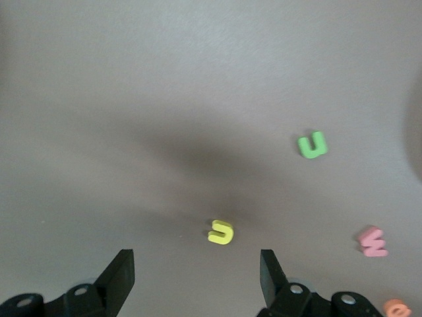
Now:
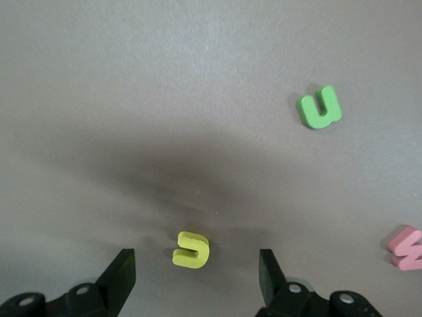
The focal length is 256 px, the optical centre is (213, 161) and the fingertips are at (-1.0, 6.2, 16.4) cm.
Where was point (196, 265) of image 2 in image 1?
[224, 242]
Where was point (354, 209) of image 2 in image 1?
[333, 213]
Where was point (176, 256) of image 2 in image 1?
[210, 235]
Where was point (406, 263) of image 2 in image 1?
[370, 252]
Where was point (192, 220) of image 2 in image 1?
[223, 213]
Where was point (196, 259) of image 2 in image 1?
[224, 238]
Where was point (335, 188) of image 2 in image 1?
[321, 198]
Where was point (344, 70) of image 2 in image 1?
[331, 120]
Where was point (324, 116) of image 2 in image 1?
[314, 150]
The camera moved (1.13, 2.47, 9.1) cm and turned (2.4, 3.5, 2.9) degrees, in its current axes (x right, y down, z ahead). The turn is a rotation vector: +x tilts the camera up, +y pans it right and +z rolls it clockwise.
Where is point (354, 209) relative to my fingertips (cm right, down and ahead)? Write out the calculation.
In image 1: (333, 213)
Lens distortion: small
Corrected for the turn = (333, 213) rotated by (-2.4, -3.5, -2.9) degrees = (318, 217)
Disparity in x = 318 - 354 = -36 px
Pixels from centre = 318 - 213 = 105 px
Depth = (focal length × move right - pixels from centre × move ahead) / disparity = (256 × 1.13 - 105 × 9.1) / (-36) = (289.28 - 955.5) / (-36) = -666.22 / (-36) = 18.5 cm
Right of the camera = (x - centre x) × depth / focal length = (354 - 213) × 18.5 / 256 = 10.2 cm
Down from the camera = (y - centre y) × depth / focal length = (209 - 161) × 18.5 / 256 = 3.5 cm
From the fingertips = (right, down, depth) - fingertips = (10.2, 3.5, 18.5) - (-1.0, 6.2, 16.4) = (11.2, -2.7, 2.1) cm
If I closed now, would that point be between the fingertips? no
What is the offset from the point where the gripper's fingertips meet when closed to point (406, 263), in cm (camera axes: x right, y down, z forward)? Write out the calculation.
In image 1: (370, 252)
Lens distortion: small
Corrected for the turn = (370, 252) rotated by (-2.4, -3.5, -2.9) degrees = (356, 253)
Disparity in x = 356 - 406 = -50 px
Pixels from centre = 356 - 213 = 143 px
Depth = (focal length × move right - pixels from centre × move ahead) / disparity = (256 × 1.13 - 143 × 9.1) / (-50) = (289.28 - 1301.3) / (-50) = -1012.02 / (-50) = 20.2 cm
Right of the camera ≈ 15.4 cm
Down from the camera ≈ 8.2 cm
From the fingertips = (right, down, depth) - fingertips = (15.4, 8.2, 20.2) - (-1.0, 6.2, 16.4) = (16.4, 2.0, 3.8) cm
If I closed now, would that point be between the fingertips? no
